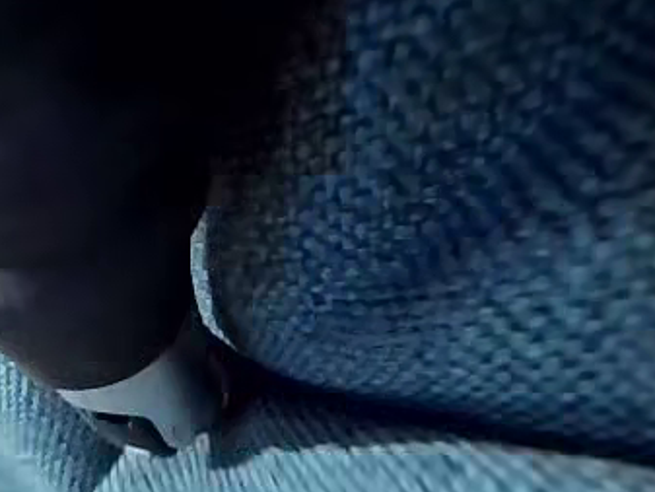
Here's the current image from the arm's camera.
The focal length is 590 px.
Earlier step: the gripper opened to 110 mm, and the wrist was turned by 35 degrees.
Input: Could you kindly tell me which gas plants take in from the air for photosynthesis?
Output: Carbon dioxide
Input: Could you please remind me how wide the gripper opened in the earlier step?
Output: 110 mm
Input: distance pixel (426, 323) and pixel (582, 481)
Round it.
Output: ~2 cm.
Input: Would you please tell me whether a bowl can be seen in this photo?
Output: No, there isn't one.
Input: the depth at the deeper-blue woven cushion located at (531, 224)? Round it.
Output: ~6 cm.
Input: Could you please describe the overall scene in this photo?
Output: This is a dim, blurry close-up dominated by textured woven fabric in shades of blue. A large dark shape fills the left side, with a pale, smooth piece beneath it near the bottom left. A lighter, ribbed fabric surface runs along the bottom edge.
